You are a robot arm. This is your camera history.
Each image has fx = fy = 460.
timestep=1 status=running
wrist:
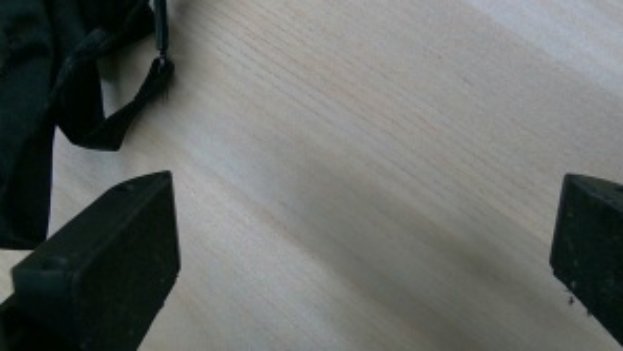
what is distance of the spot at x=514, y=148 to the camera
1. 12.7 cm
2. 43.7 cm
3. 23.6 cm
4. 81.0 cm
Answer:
1
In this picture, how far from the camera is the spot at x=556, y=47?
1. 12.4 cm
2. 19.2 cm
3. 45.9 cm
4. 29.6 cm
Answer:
1
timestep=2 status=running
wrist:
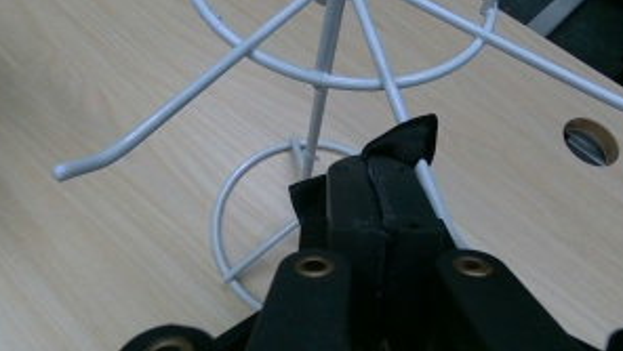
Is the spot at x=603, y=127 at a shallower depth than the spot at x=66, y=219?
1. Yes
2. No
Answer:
2
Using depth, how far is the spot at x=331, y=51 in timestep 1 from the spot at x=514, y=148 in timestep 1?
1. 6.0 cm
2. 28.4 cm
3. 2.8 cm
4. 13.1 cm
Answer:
1
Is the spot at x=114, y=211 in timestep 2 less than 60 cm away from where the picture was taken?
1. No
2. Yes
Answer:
2
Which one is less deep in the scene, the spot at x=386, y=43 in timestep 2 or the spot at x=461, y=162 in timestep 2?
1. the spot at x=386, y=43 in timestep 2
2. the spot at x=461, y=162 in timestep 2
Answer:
2
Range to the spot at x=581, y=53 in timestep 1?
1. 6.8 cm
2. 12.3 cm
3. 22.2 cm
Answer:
2
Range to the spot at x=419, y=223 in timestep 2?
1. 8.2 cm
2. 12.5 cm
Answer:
1
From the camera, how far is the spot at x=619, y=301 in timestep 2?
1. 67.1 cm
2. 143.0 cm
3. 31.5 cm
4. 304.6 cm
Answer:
3
